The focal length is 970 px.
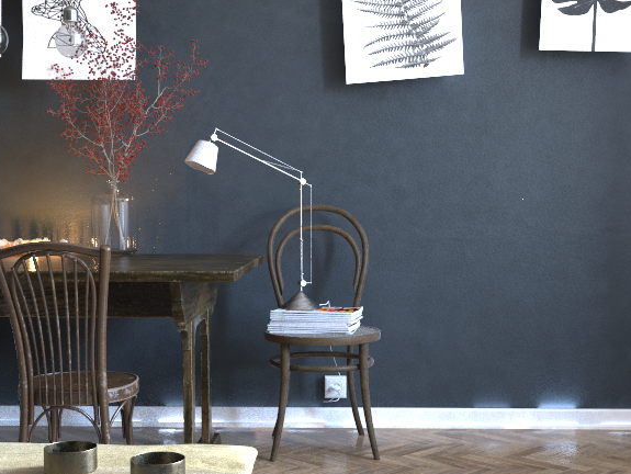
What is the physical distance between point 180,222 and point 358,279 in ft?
2.59

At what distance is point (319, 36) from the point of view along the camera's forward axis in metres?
3.99

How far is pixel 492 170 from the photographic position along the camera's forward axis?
399 cm

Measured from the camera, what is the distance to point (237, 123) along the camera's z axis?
158 inches

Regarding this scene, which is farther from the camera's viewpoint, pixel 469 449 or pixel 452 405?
pixel 452 405

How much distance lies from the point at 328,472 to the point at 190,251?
1.18 m

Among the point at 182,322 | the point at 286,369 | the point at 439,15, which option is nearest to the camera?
the point at 182,322

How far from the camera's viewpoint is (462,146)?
3.99m

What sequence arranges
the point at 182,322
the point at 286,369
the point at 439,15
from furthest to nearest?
the point at 439,15 → the point at 286,369 → the point at 182,322

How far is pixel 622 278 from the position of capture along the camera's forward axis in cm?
398

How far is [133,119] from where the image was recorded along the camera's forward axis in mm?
3721

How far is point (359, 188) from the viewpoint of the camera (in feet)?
13.1

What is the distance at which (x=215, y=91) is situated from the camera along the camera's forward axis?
401 cm

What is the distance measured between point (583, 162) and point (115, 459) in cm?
301

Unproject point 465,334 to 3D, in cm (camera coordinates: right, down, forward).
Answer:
(62, 40, 401)

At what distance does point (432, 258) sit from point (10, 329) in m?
1.79

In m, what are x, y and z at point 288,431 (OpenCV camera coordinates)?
(-0.11, 0.79, 3.92)

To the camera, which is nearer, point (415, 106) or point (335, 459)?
point (335, 459)

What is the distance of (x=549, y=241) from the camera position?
13.1ft

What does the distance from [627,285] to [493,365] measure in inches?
25.0

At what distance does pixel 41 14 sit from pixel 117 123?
584 mm

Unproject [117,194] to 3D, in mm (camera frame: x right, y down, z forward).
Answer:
(-756, -161, 3730)
